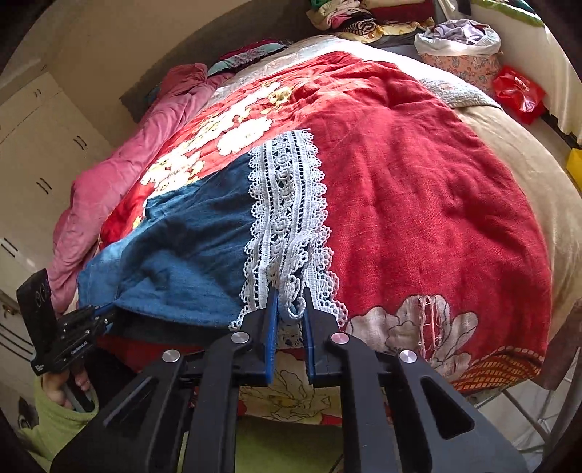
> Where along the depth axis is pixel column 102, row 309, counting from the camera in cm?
20.2 cm
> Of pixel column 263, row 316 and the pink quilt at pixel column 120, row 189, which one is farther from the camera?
the pink quilt at pixel column 120, row 189
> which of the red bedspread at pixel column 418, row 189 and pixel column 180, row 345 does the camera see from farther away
pixel column 180, row 345
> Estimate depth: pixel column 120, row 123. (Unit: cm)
191.8 cm
